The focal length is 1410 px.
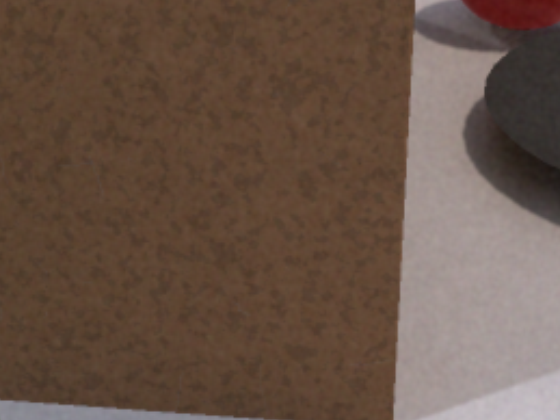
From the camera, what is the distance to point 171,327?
385 millimetres

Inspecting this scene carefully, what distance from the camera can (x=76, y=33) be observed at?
34.4cm

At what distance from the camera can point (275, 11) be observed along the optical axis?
0.34 meters

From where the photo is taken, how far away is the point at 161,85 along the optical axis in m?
0.35
